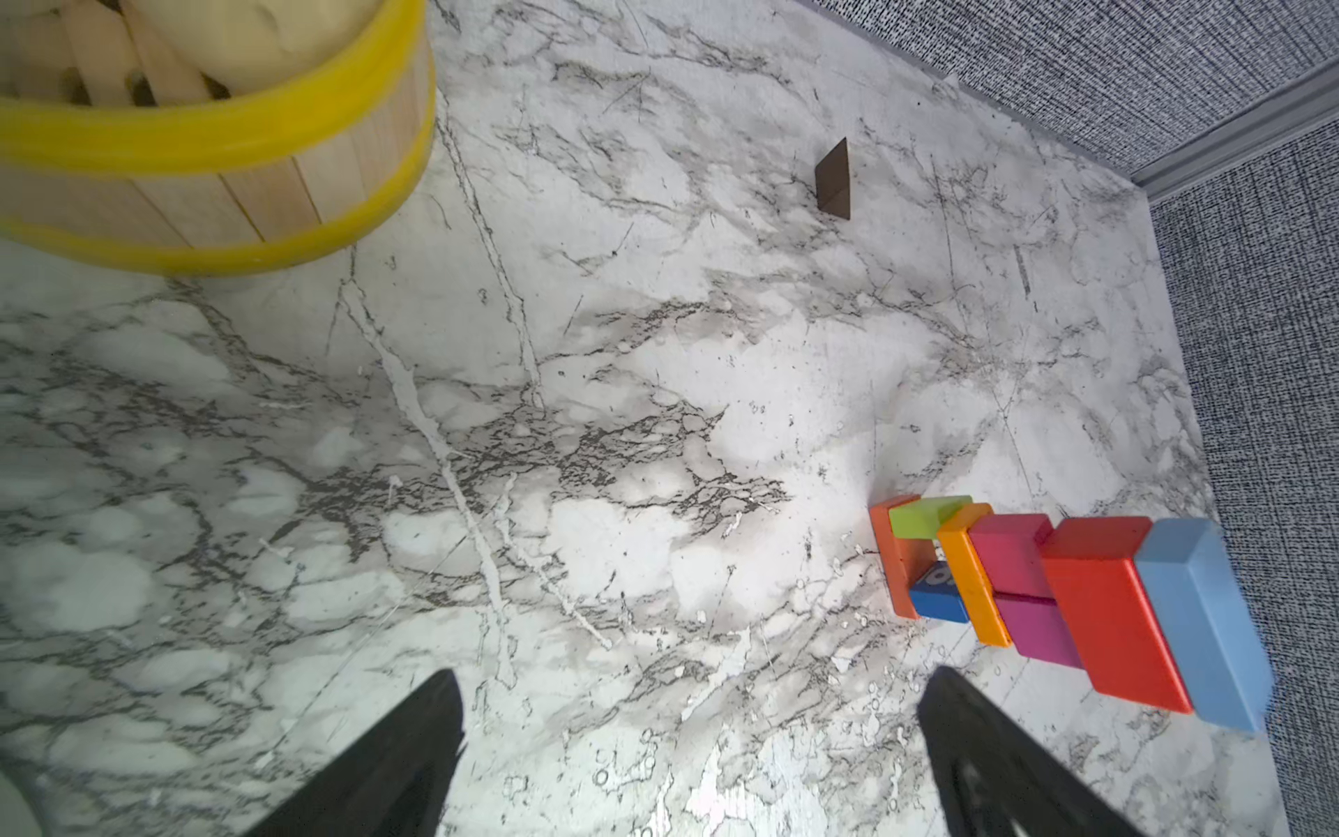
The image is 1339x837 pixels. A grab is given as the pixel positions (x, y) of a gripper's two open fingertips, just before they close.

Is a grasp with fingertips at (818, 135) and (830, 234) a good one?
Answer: Yes

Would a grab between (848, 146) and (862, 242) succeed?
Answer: No

